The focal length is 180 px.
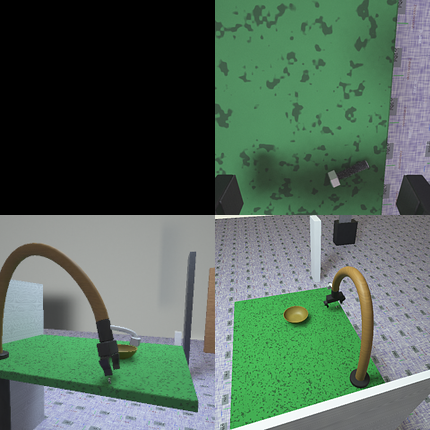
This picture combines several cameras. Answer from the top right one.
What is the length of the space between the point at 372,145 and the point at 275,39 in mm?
90

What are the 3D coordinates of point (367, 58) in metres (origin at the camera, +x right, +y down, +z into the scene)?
(0.027, -0.030, 0.110)

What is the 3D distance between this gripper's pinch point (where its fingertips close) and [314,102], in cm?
4.9

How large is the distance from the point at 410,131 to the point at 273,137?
0.874 metres

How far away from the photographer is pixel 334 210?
0.417 ft

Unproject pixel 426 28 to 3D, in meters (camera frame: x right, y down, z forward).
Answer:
(0.438, -0.332, 0.774)

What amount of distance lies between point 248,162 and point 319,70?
72mm

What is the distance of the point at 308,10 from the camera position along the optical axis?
0.100m

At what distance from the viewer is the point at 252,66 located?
0.102 meters

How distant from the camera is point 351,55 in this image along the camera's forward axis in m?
0.108

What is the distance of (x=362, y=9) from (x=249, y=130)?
97mm

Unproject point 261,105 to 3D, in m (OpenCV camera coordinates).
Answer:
(-0.036, -0.001, 0.107)

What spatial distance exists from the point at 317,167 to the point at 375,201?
0.167 ft

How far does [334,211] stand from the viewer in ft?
0.418

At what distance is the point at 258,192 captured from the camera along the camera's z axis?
0.117m

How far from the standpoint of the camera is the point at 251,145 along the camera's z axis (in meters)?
0.110

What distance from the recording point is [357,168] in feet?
0.379

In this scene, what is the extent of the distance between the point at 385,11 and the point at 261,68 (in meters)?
0.079

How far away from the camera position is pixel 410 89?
2.679ft
